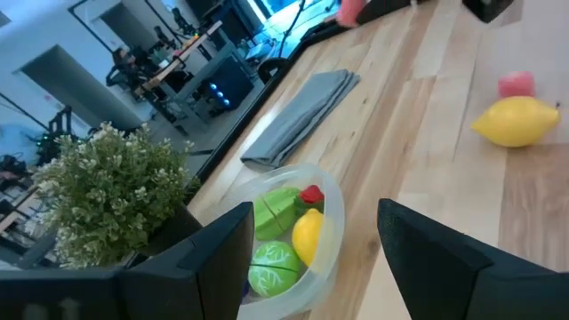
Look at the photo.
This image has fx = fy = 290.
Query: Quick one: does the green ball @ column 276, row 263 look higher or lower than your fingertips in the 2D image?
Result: Lower.
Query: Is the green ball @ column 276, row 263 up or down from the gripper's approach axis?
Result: Down.
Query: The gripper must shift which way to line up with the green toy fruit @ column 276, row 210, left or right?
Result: Left.
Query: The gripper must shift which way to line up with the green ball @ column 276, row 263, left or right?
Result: Left.
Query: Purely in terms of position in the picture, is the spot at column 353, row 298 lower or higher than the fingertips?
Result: Lower.
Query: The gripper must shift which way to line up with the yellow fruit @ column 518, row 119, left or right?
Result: Right.
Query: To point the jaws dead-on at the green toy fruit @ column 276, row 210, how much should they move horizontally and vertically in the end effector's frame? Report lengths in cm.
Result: 2.4cm left and 10.5cm down.
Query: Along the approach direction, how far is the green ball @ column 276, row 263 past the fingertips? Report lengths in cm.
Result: Approx. 11.9cm.
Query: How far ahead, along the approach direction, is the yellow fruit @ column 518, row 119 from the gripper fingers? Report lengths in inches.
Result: Approx. 5.5in.
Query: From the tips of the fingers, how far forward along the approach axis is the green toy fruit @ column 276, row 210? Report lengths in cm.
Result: Approx. 18.9cm.
